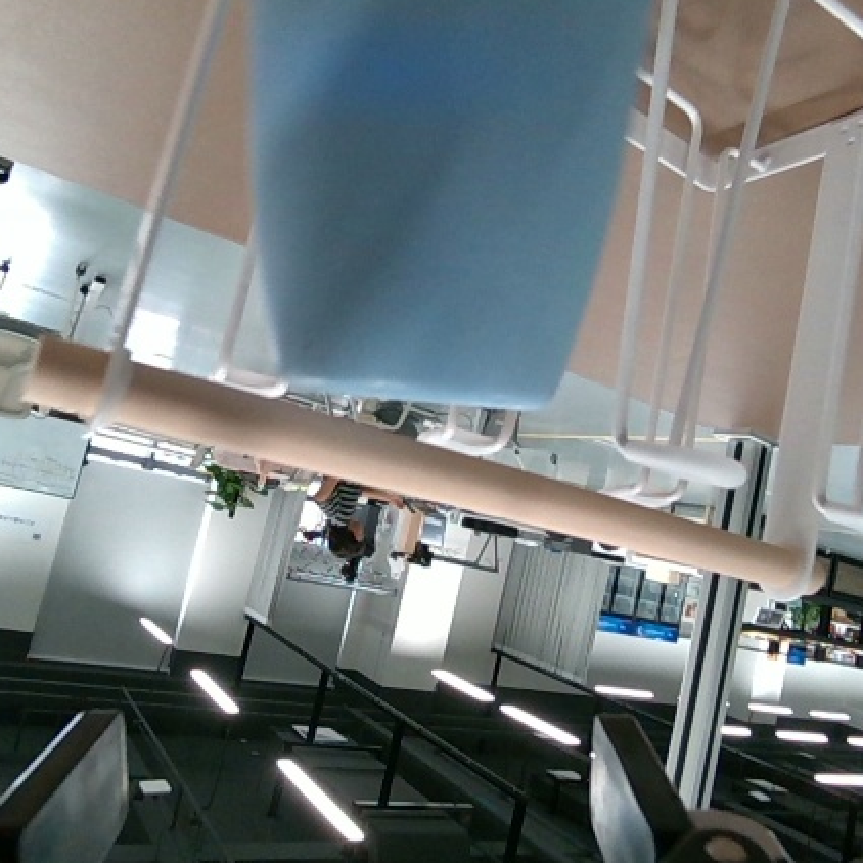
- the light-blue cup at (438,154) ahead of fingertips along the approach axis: 0.4 inches.
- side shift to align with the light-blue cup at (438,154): Right by 0.6 inches.
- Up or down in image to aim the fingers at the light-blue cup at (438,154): Up.
